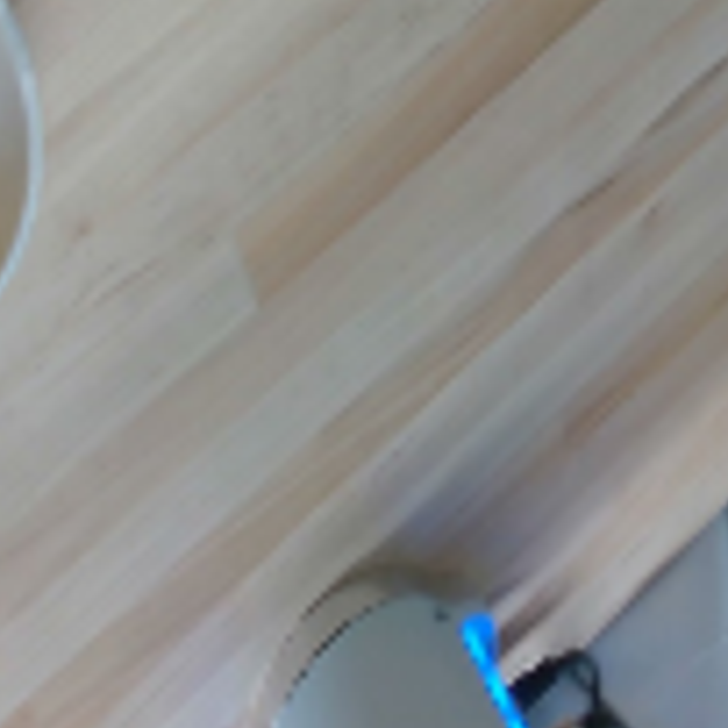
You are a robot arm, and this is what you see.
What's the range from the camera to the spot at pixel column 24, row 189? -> 13in
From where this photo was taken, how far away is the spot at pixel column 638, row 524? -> 26in
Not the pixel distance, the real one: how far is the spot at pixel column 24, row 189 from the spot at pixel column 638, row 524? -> 19in
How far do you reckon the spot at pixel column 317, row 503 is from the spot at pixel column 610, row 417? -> 8in
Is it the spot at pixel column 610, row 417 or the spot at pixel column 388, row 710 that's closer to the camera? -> the spot at pixel column 388, row 710
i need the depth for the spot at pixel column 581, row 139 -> 19in
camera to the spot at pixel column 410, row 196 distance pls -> 17in
